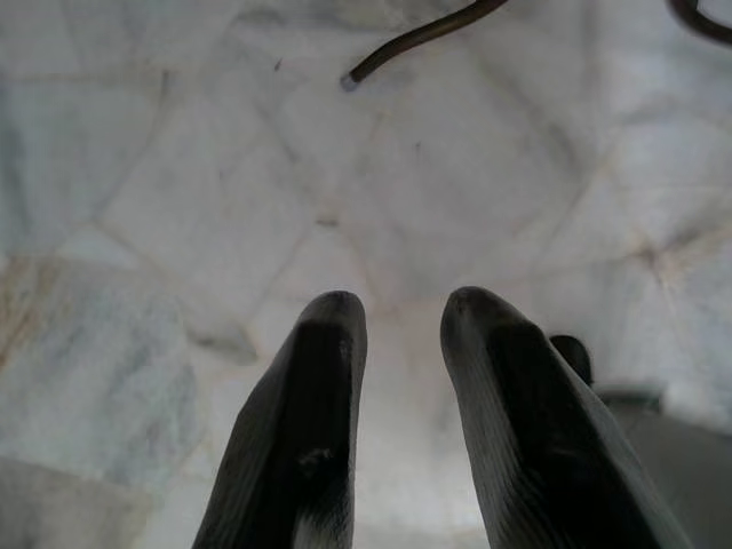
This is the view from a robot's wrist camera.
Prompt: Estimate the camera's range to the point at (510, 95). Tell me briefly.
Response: About 27.6in from the camera.

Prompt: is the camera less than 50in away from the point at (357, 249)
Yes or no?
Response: yes

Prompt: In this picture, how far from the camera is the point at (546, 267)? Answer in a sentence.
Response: I'd estimate 25.9in.

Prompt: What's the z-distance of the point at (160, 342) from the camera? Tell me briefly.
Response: About 28.3in.

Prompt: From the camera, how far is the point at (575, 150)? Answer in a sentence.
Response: It's about 26.6in away.

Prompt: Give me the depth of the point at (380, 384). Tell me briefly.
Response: Maybe 26.0in.

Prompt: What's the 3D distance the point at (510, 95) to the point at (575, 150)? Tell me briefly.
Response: Straight line: 5.1in.

